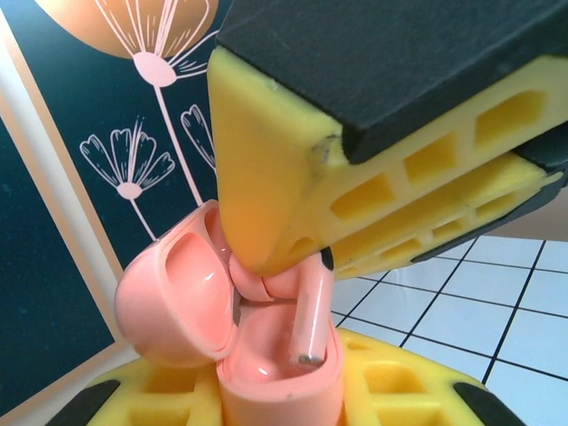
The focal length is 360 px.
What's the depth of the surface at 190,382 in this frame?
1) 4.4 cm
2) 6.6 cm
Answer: 2
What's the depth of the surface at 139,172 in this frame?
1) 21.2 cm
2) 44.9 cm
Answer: 2
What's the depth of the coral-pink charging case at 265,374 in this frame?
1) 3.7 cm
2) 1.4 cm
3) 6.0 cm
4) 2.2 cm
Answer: 3
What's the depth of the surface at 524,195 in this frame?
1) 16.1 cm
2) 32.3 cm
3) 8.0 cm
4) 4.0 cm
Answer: 3
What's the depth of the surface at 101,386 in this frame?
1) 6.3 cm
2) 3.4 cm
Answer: 1
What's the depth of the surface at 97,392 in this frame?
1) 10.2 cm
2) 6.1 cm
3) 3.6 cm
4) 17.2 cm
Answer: 2
